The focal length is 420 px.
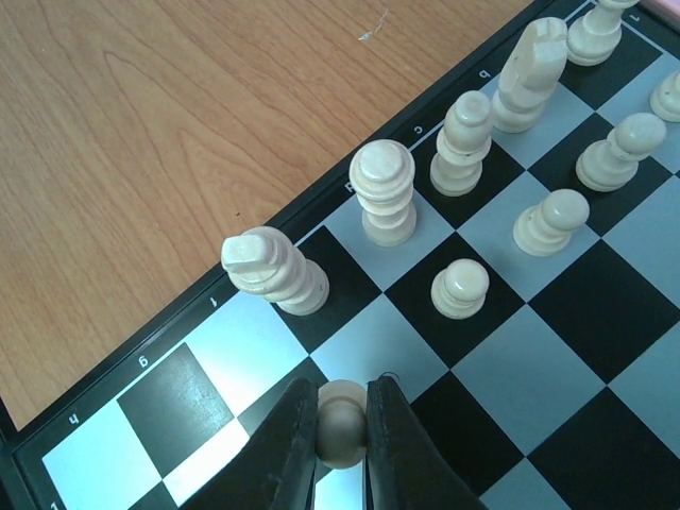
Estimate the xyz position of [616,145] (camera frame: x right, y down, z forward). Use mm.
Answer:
(77, -30, 115)

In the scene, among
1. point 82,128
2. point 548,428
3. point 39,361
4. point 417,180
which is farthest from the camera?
point 82,128

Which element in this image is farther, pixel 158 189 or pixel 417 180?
pixel 158 189

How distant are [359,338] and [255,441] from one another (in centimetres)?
7.4

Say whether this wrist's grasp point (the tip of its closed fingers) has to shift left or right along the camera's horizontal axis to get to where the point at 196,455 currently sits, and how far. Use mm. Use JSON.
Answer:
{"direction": "left", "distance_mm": 48}

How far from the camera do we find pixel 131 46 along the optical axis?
200mm

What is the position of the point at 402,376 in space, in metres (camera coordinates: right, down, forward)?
(0.019, 0.038, 0.130)

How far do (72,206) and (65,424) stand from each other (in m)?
0.093

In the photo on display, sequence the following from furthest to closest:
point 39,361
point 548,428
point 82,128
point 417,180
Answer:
1. point 82,128
2. point 39,361
3. point 417,180
4. point 548,428

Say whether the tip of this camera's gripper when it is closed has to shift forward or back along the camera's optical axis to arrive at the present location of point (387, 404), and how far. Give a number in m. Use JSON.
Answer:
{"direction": "back", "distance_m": 0.019}

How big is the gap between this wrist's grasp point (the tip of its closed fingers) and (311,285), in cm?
3.9

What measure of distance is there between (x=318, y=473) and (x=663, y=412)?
0.101 m

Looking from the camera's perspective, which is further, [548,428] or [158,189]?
[158,189]

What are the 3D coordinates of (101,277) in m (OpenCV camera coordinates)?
(-0.101, 0.010, 0.174)

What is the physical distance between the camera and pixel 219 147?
0.179 metres

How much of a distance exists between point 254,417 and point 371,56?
0.491ft

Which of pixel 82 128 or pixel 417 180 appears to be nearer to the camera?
pixel 417 180

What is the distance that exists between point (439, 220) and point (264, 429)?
0.094 m

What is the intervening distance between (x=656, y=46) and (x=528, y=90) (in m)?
0.063

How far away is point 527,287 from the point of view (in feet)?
0.425

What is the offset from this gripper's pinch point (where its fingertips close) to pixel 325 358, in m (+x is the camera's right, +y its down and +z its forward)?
(-0.006, 0.000, 0.039)

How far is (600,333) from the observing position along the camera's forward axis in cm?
12.3

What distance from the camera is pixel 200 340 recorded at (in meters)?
0.143

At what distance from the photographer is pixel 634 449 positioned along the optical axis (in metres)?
0.115

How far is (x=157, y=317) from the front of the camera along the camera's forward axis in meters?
0.149

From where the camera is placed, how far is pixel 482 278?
10.6cm

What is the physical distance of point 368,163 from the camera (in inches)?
3.78
